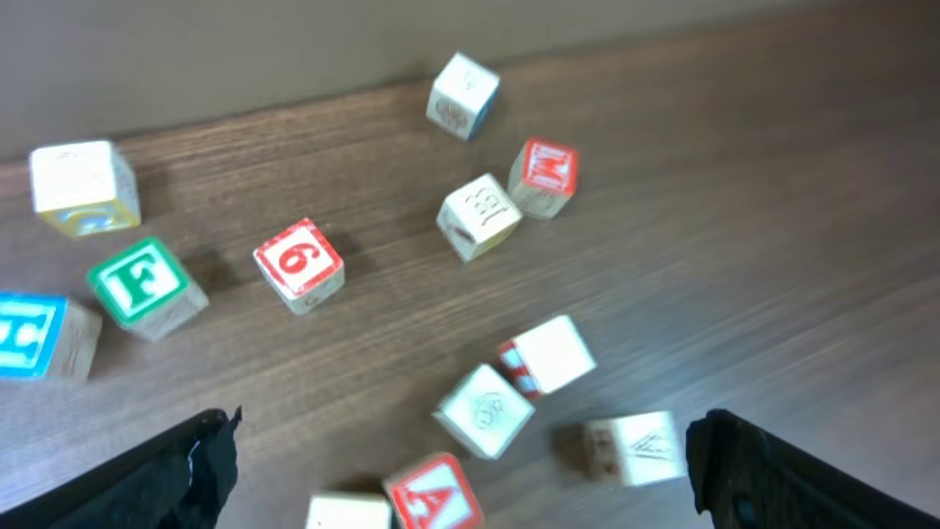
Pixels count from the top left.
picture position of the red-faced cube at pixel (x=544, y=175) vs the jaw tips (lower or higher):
Higher
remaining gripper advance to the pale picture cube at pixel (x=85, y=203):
12.6 cm
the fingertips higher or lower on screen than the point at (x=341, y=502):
Higher
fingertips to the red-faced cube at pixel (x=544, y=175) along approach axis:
18.9 cm
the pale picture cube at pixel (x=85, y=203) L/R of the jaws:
Left
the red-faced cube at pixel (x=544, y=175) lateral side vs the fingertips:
Right
